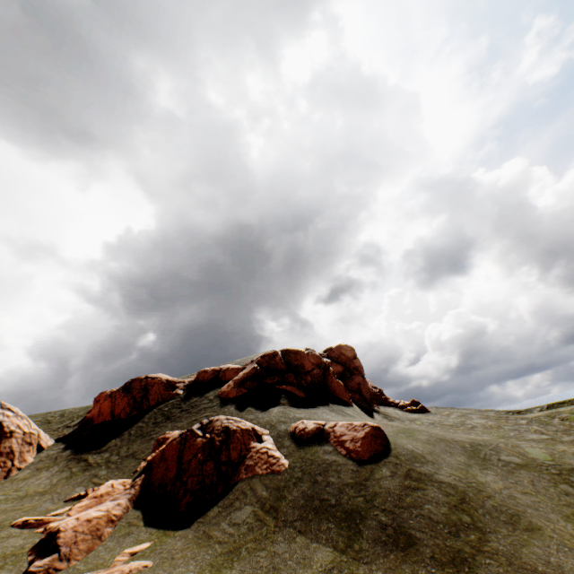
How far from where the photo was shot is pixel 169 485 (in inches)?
523

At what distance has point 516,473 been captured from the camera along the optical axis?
13.3m

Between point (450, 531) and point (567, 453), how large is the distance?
12189 millimetres

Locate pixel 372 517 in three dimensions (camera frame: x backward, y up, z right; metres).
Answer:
(-10.02, -8.07, 2.99)

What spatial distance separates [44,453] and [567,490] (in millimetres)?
29789

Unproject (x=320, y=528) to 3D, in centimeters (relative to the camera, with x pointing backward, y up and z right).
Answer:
(-1006, -847, 118)

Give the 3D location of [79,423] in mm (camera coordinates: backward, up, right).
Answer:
(-25625, -12212, -18538)

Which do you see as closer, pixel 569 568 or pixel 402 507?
pixel 569 568

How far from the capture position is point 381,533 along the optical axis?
31.0ft

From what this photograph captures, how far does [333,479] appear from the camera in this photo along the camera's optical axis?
1216 cm

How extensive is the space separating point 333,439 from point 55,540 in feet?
37.6

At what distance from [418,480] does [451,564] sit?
138 inches

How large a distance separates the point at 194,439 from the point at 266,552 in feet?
22.7

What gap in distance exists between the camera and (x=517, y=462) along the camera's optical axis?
568 inches

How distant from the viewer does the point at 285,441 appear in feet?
50.4

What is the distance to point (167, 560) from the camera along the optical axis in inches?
367

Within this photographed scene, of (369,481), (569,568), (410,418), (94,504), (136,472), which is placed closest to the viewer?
(569,568)

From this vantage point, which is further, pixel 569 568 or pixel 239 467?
pixel 239 467

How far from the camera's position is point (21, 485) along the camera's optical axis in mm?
15836

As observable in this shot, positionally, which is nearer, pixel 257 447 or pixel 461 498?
pixel 461 498

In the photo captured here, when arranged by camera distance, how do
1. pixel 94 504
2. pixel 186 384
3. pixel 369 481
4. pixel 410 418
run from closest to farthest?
pixel 369 481, pixel 94 504, pixel 186 384, pixel 410 418

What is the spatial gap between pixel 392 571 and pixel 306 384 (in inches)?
627

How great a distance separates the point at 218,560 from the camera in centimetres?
920
